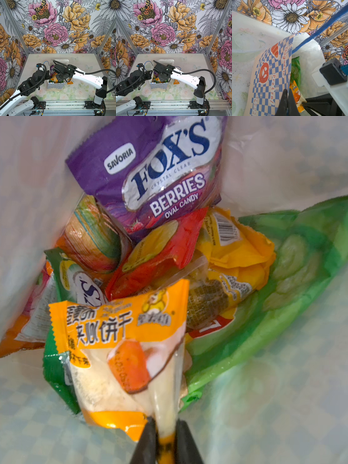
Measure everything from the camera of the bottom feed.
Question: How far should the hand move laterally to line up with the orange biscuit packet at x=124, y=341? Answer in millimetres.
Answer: I'd say 17 millimetres to the left.

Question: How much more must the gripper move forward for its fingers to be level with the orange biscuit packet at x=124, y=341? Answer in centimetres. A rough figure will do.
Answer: Still 2 centimetres.

